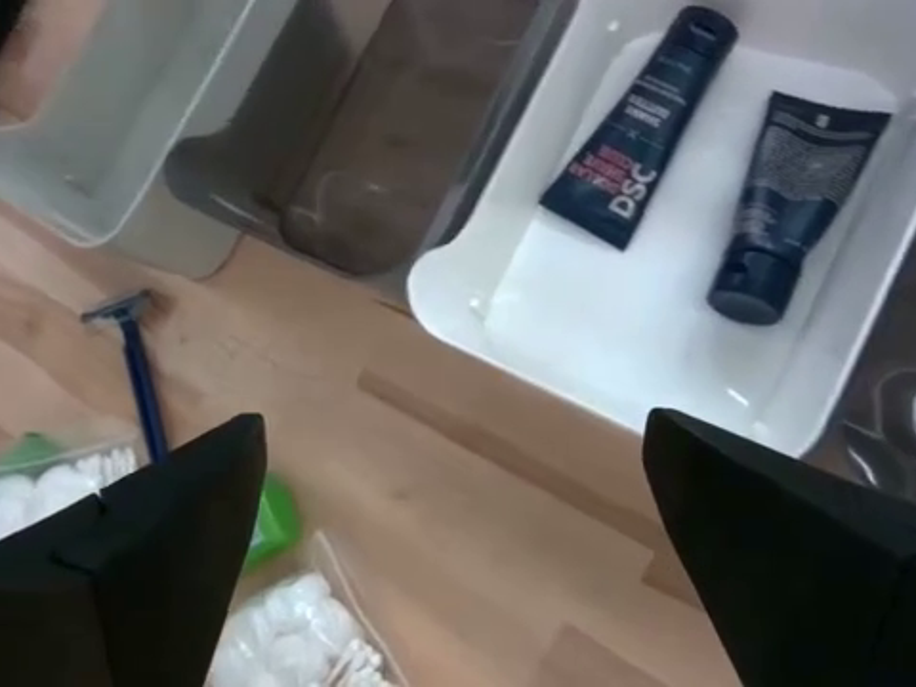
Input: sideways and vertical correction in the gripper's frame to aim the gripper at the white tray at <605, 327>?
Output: Right: 2.9 inches / down: 1.4 inches.
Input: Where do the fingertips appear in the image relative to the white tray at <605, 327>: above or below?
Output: Below.
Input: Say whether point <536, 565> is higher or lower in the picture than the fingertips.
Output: Lower.
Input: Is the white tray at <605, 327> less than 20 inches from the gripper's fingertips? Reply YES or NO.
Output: YES.
